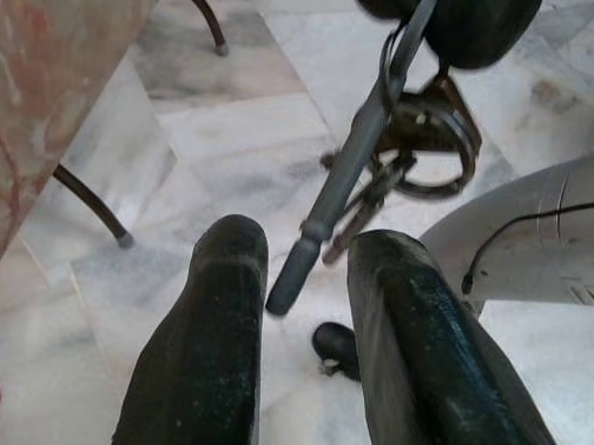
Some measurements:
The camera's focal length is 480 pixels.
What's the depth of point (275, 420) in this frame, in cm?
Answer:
75.3 centimeters
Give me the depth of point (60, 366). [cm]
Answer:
74.3 centimeters
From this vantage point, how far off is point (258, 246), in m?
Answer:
0.095 meters
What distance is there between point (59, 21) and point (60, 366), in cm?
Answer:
51.9 centimeters
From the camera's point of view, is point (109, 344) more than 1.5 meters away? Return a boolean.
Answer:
False
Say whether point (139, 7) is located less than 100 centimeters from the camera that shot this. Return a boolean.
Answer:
True
